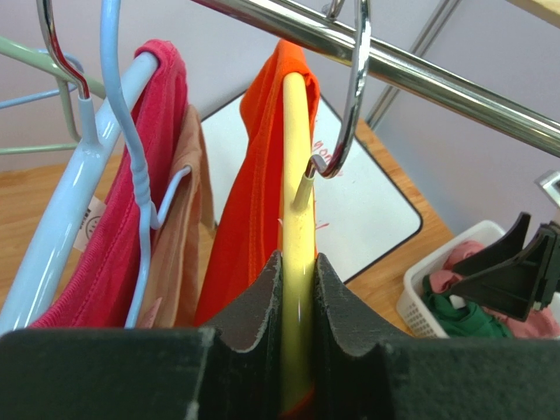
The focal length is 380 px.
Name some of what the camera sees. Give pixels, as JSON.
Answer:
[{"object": "yellow hanger", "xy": [297, 174]}]

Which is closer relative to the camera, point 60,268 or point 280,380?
point 280,380

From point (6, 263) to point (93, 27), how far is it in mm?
362

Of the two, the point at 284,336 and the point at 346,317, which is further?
the point at 284,336

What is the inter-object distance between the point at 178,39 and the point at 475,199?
2.430ft

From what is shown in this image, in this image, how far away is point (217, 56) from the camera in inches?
26.39

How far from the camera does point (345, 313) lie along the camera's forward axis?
3.45 inches

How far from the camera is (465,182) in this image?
0.910 meters

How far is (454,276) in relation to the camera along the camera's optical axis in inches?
27.23

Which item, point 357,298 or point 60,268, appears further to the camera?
point 60,268

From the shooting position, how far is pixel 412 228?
2.009ft

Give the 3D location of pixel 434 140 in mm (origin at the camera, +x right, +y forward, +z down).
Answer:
(400, 953, -178)

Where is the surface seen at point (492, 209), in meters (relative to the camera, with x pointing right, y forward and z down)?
(0.505, 0.867, -0.001)

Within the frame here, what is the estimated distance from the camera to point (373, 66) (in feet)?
0.348

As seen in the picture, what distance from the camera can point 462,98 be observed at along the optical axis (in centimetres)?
11.0

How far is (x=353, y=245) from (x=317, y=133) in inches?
8.64

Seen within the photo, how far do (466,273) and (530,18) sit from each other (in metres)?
0.555

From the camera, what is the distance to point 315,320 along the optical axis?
0.110m
